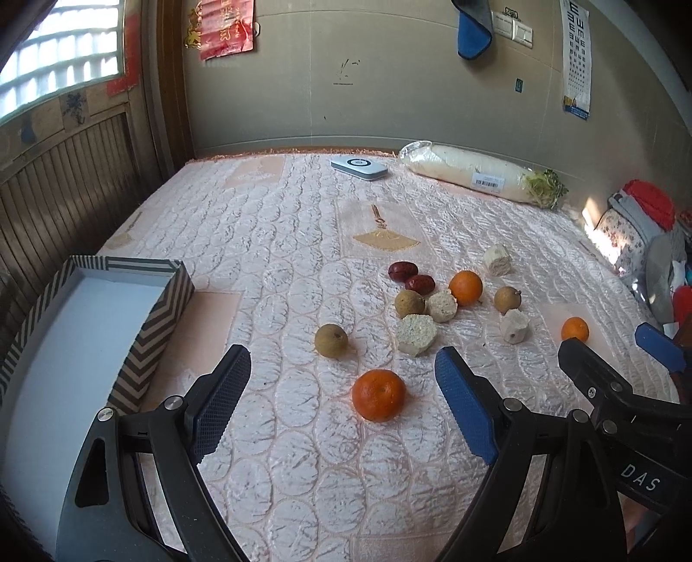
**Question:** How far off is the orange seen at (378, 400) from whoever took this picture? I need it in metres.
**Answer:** 0.143

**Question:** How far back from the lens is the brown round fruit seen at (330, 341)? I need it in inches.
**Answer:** 7.0

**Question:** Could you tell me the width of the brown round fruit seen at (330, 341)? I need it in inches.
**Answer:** 0.9

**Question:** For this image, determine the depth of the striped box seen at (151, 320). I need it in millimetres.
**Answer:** 163

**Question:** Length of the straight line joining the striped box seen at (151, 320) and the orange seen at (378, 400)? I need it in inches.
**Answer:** 6.8

